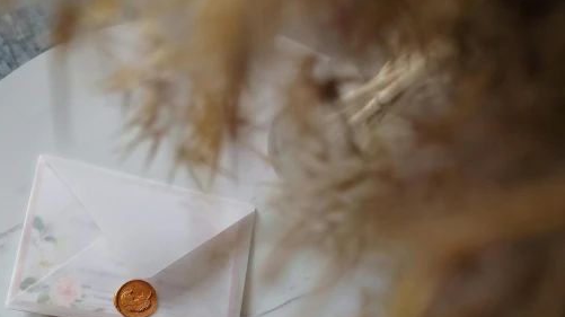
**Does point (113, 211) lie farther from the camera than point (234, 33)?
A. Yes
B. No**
A. Yes

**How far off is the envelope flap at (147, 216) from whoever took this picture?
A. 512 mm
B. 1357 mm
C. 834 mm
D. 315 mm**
C. 834 mm

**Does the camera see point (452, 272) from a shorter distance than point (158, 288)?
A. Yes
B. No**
A. Yes

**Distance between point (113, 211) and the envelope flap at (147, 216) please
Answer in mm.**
26 mm

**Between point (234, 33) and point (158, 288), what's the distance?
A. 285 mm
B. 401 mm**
B. 401 mm

